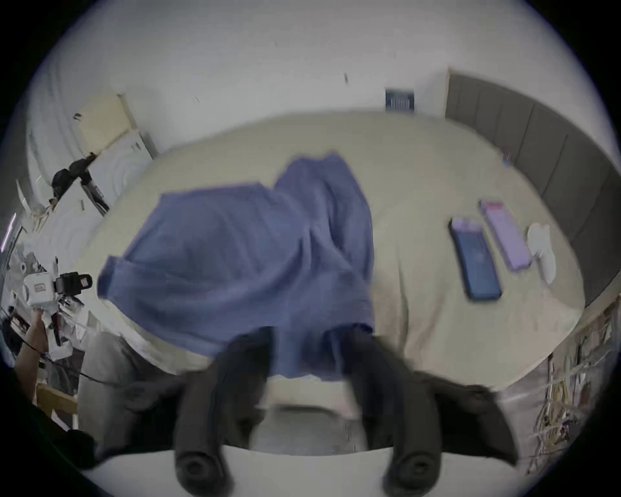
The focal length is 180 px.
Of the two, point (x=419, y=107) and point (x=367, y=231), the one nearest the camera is point (x=367, y=231).
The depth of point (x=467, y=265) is 20.8cm.
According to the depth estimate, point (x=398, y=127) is 53.8cm from the camera.
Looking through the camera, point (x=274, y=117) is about 93.2cm away.
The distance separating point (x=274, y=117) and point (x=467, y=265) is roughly 119.5cm.
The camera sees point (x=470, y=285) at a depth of 19.0cm.
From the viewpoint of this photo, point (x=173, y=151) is 97.9cm away.
